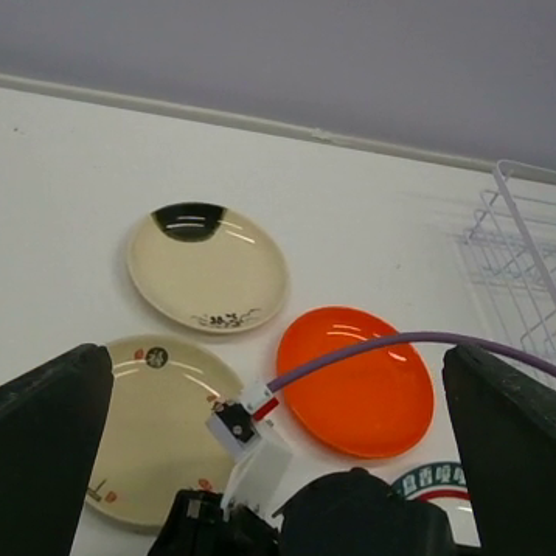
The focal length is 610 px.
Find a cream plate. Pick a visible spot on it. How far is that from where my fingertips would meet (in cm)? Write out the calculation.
Where the fingertips would meet: pixel (276, 354), depth ≈ 14.9 cm
Cream plate: pixel (205, 264), depth ≈ 56.5 cm
Ahead = object depth - fingertip depth = 56.5 - 14.9 = 41.6 cm
Right of the fingertips ≈ -8.2 cm
Down from the fingertips ≈ -3.8 cm
Straight-line distance = √(ahead² + right² + down²) = √(41.6² + (-8.2)² + (-3.8)²) = 42.6 cm
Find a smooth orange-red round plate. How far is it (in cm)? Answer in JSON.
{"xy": [367, 404], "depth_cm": 53.2}
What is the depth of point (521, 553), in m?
0.101
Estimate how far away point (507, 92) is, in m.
0.804
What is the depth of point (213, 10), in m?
0.645
